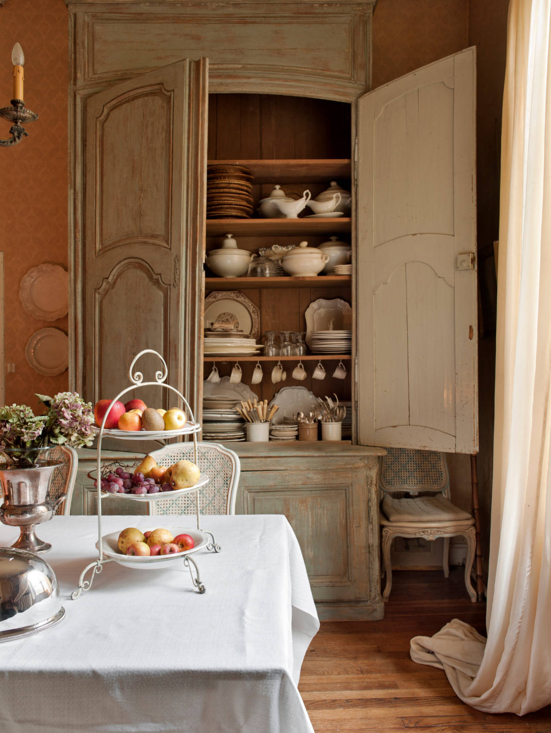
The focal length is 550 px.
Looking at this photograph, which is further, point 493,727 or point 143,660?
point 493,727

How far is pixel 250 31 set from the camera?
9.10 feet

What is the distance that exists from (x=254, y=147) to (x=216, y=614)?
2.87 metres

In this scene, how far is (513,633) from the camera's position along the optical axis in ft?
5.97

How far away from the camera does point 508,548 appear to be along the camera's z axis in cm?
187

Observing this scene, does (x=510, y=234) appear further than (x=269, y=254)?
No

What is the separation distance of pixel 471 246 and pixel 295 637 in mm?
1786

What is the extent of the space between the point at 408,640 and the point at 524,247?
168 cm

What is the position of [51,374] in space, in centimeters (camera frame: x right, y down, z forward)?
(-134, 5, 332)

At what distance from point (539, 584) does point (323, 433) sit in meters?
1.40

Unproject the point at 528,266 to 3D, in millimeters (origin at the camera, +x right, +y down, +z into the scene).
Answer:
(838, -333, 1837)

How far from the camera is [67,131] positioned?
2.98 m

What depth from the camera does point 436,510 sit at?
280cm

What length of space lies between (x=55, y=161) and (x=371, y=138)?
6.25 ft

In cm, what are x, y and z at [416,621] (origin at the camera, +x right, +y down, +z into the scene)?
(65, 117, 254)

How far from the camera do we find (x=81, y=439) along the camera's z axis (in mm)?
1342

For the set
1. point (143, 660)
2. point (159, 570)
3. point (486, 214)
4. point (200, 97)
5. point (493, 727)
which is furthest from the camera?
point (486, 214)

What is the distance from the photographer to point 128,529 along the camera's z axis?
1.33 m

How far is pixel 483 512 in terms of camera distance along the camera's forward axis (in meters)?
3.09

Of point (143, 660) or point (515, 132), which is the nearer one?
point (143, 660)

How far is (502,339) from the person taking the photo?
2053 millimetres

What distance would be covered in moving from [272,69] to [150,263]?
1.17m

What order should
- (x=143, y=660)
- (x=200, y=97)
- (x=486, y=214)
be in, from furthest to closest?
1. (x=486, y=214)
2. (x=200, y=97)
3. (x=143, y=660)
